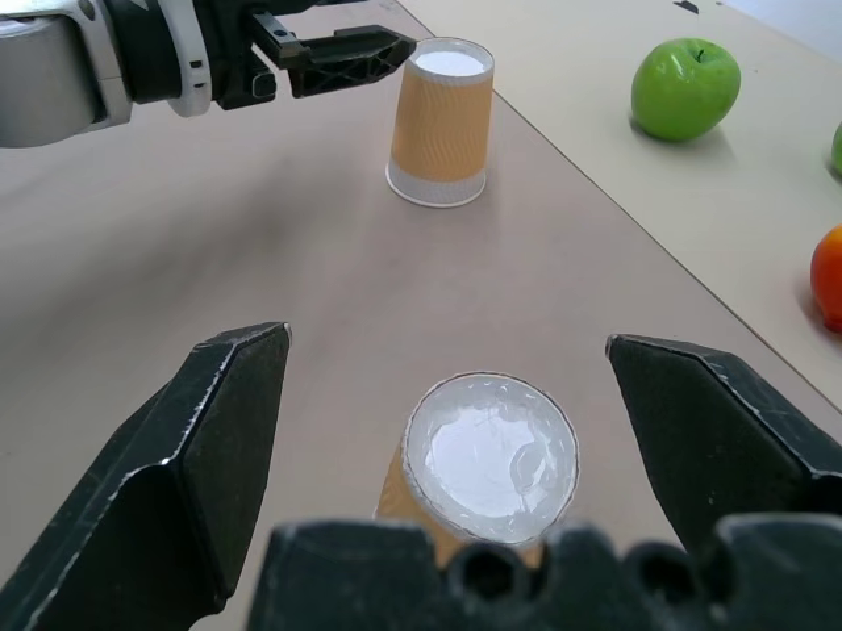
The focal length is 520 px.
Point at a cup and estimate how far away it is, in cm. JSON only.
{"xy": [491, 455], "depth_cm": 15.2}
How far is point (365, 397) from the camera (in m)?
0.262
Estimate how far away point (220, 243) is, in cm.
32.5
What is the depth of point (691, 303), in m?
0.318
